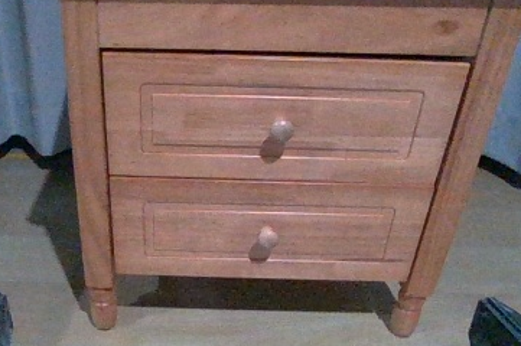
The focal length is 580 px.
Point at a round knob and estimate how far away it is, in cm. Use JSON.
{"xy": [282, 130], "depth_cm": 59.5}
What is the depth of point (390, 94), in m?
0.581
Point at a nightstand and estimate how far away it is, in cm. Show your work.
Location: (289, 74)
Endpoints: (72, 117), (489, 127)
Apparent size = √((489 - 72)² + (127 - 117)²) = 417 px
True size ≈ 42.5 cm
Depth = focal length · true size / apparent size = 580 · 42.5 / 417 = 59.1 cm
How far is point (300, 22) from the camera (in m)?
0.538
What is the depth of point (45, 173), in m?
1.138
